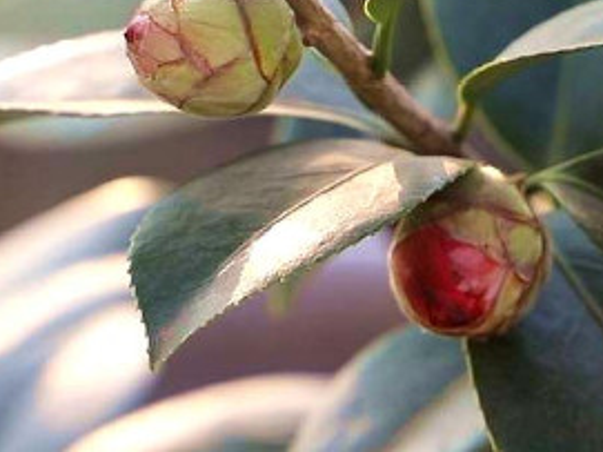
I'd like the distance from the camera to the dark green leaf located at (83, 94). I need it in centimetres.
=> 29.6
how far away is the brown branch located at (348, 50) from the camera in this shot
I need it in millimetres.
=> 275
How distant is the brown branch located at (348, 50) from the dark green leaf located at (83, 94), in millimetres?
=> 37
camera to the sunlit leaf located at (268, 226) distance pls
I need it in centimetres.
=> 26.2
